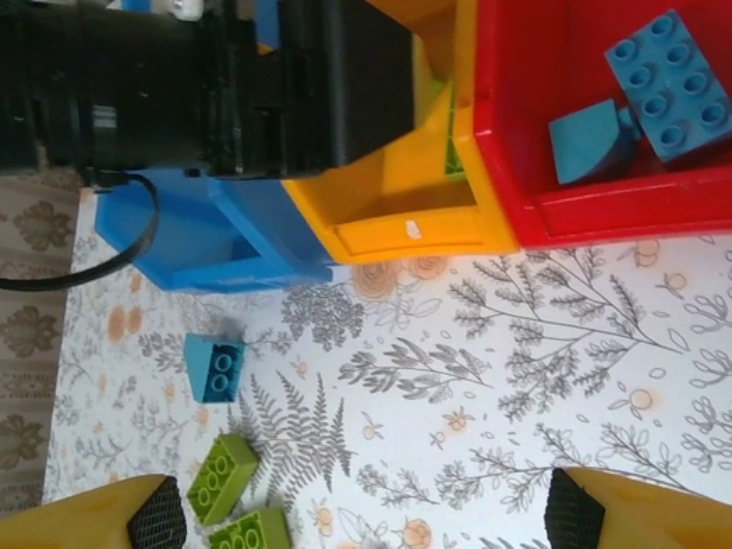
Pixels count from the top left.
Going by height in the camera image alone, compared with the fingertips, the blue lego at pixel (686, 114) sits higher.
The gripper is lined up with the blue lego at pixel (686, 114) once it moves 0.137 m to the right and 0.043 m up.
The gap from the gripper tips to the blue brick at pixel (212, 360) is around 0.343 m.
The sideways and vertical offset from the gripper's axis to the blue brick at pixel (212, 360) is 0.110 m to the left and 0.154 m down.
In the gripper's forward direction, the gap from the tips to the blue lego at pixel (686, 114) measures 0.164 m.
